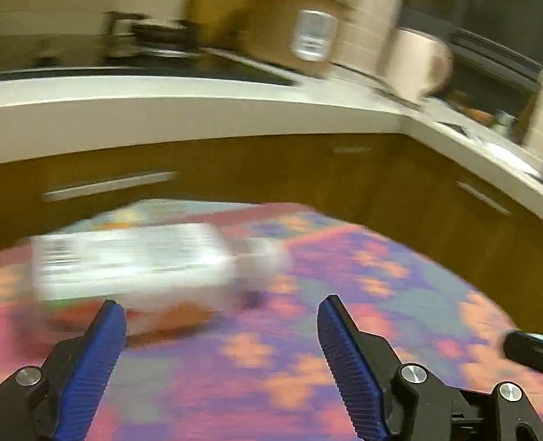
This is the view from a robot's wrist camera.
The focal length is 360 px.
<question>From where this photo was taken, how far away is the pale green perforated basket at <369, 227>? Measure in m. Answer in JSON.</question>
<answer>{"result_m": null}</answer>
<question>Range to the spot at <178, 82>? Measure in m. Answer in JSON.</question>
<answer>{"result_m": 0.385}</answer>
